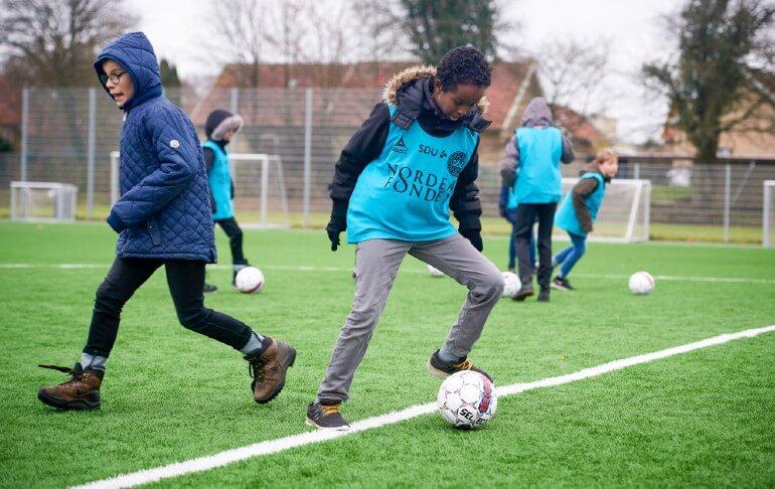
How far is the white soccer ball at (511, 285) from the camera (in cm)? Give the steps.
Endpoints: (511, 271), (511, 297)
Physical span: about 28.7 cm
Span in the image = 297 - 271 = 26 px
Focal length: about 900 px
Distance from the camera = focal length * physical span / span in the image = 900 * 28.7 / 26 = 993.5 cm
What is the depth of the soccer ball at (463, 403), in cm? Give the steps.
Endpoints: (436, 399), (497, 399)
Physical span: about 30.1 cm
Span in the image = 497 - 436 = 61 px
Distance from the camera = focal length * physical span / span in the image = 900 * 30.1 / 61 = 444.1 cm
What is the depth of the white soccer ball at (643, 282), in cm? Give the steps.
Endpoints: (628, 282), (655, 282)
Physical span: about 31.6 cm
Span in the image = 655 - 628 = 27 px
Distance from the camera = focal length * physical span / span in the image = 900 * 31.6 / 27 = 1053.3 cm
